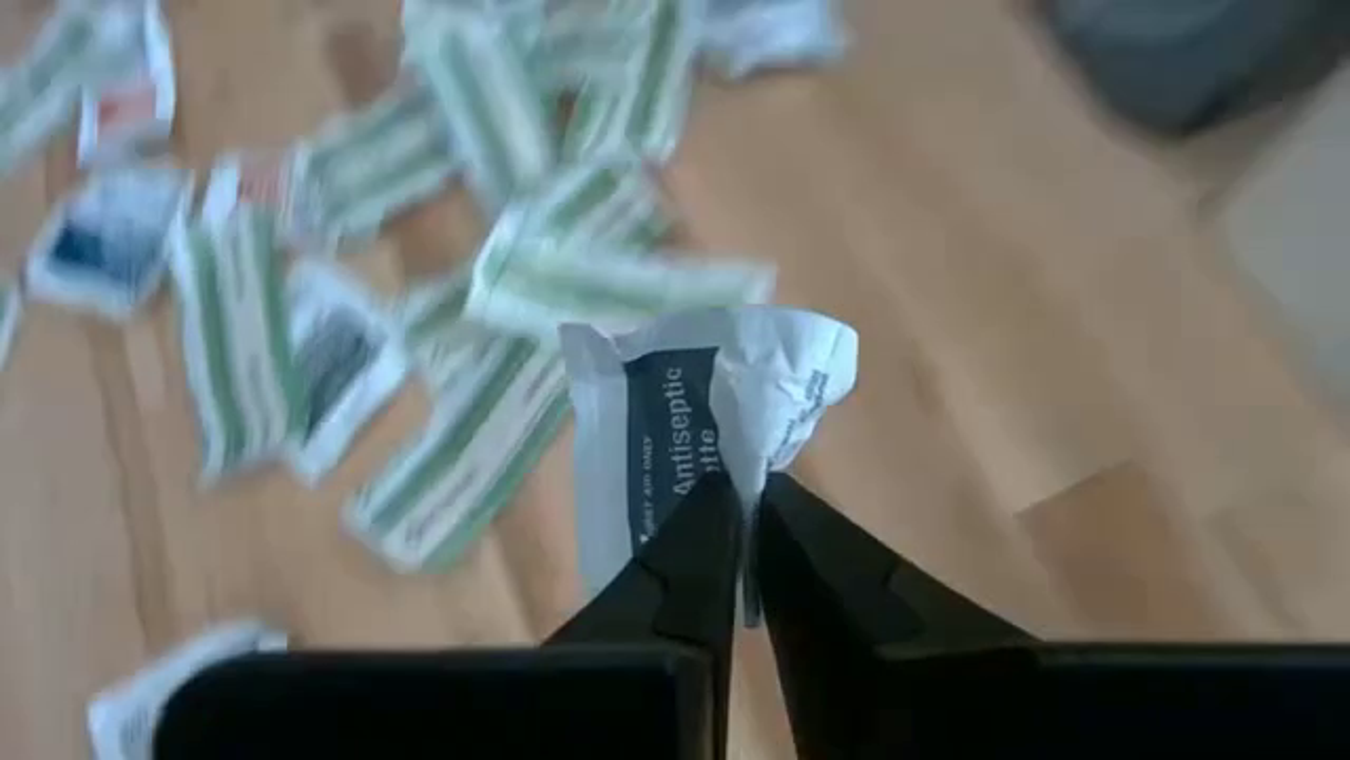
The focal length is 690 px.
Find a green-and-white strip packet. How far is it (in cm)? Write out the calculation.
Location: (245, 383)
Edges: (185, 350), (287, 334)
Span in the image = sqrt((287 - 185)^2 + (350 - 334)^2) = 103 px
Actual span ≈ 3.3 cm
Depth = focal length * actual span / span in the image = 690 * 3.3 / 103 = 22.1 cm
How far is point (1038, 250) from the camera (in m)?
0.203
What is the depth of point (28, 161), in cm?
23.4
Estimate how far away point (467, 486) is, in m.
0.191
